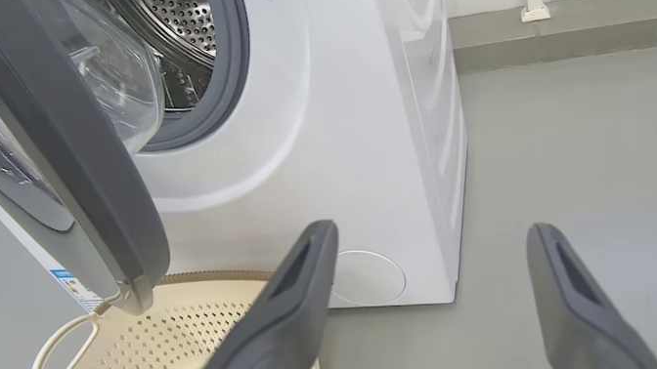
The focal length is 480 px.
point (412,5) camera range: 505 mm
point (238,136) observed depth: 542 mm
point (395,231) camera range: 546 mm
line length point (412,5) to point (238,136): 236 mm
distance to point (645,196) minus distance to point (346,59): 221 mm
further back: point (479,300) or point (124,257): Point (479,300)
